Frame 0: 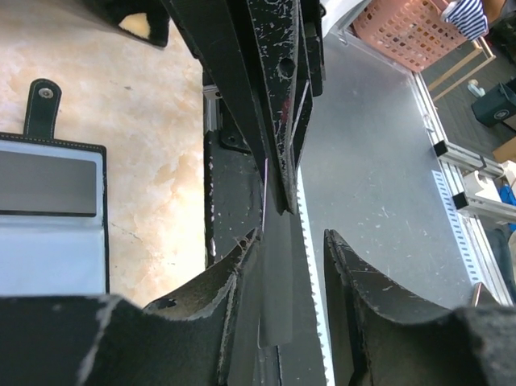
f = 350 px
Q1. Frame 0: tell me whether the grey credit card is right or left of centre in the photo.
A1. left

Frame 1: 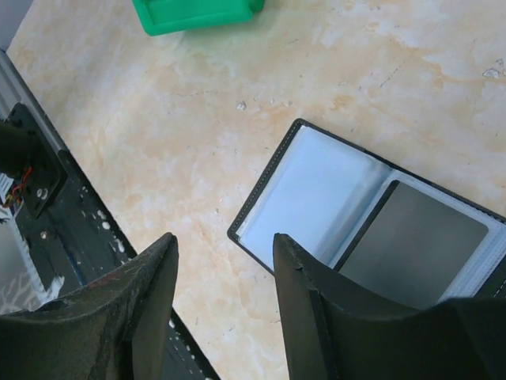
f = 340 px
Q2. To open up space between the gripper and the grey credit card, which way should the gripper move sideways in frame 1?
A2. left

